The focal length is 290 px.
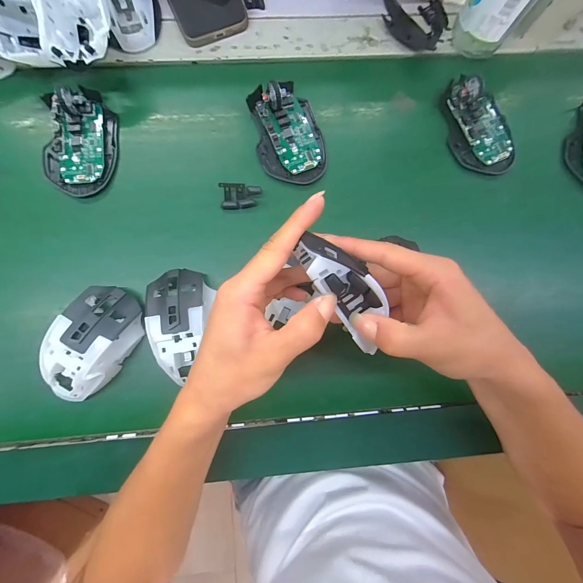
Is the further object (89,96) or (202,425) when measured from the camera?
(89,96)

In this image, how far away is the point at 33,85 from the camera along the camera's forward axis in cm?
33.1

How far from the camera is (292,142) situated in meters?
0.316

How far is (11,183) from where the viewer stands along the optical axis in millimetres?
305

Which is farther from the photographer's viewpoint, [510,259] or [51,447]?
[510,259]

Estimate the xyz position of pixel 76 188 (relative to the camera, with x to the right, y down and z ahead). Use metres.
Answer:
(-0.224, -0.107, 0.302)

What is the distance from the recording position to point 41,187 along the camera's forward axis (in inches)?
11.94

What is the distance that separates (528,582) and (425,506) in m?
0.237

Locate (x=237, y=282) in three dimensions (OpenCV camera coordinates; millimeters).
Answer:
(-34, -5, 183)

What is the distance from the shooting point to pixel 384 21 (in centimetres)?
33.9

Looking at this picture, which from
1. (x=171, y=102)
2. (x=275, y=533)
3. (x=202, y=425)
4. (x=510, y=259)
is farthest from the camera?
(x=510, y=259)

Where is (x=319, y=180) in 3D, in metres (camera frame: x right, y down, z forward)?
(0.032, -0.124, 0.324)

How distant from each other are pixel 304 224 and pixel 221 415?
13.4cm

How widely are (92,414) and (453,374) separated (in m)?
0.328

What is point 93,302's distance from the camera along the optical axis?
0.278 m

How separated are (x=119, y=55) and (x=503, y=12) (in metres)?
0.400

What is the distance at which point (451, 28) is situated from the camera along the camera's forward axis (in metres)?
0.339

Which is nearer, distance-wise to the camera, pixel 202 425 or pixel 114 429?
pixel 202 425

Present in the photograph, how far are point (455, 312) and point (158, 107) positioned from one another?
428 mm

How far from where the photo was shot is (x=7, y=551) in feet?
2.213

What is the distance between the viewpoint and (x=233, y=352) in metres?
0.176

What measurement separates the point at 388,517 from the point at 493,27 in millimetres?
535

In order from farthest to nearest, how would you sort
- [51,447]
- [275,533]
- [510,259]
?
[510,259], [275,533], [51,447]
